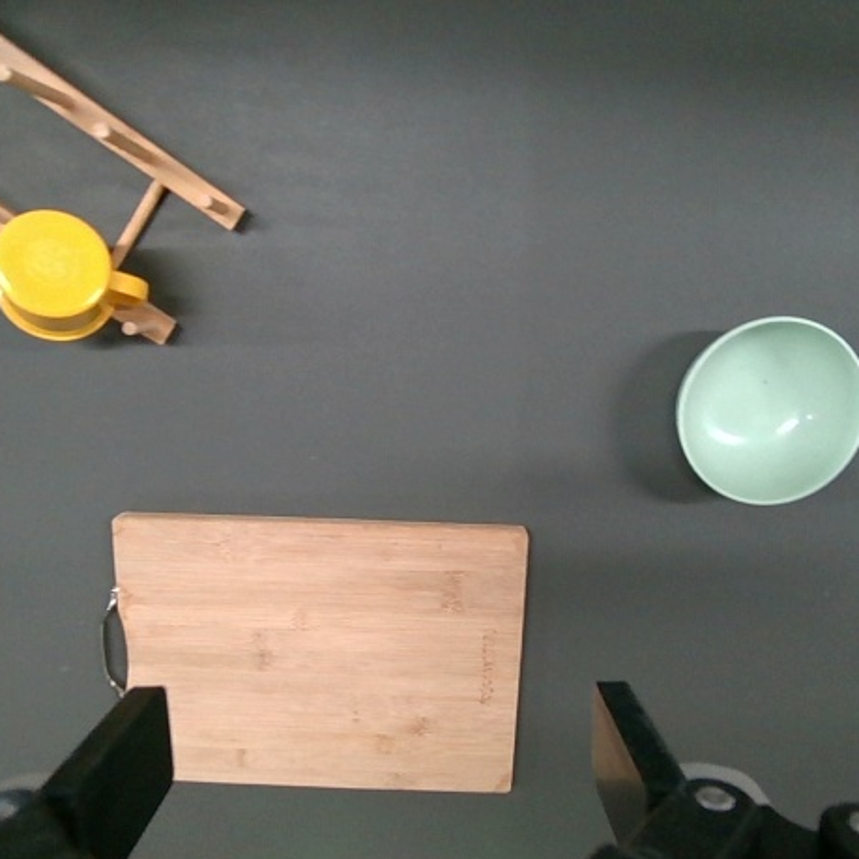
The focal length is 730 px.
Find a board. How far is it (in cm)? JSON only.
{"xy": [326, 654], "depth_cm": 59.8}
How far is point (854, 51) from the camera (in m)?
0.514
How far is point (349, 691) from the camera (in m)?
0.606
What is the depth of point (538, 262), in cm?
54.5
